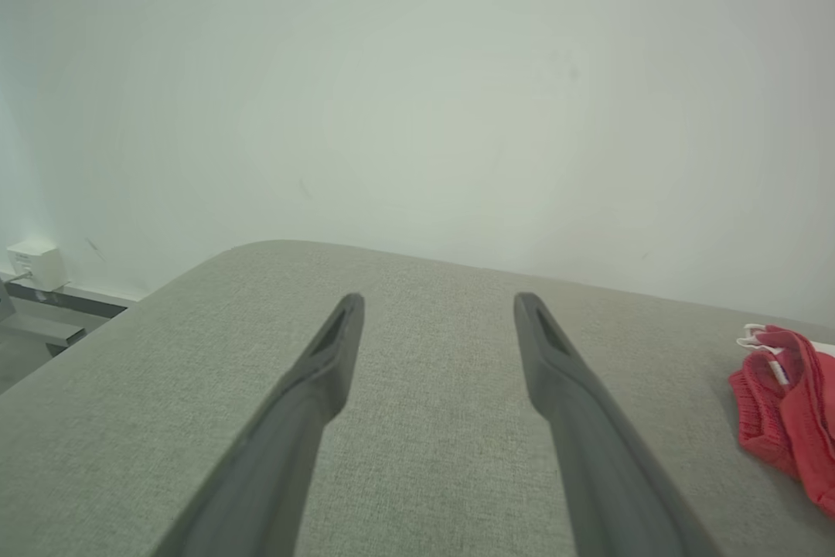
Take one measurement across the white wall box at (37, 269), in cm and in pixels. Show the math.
Real size ≈ 11.6 cm
Edge pixels: (31, 237), (42, 290)
Size in the image = √((42 - 31)² + (290 - 237)²) = 54 px
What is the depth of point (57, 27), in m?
0.573
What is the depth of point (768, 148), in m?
0.530
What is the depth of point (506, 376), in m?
0.293
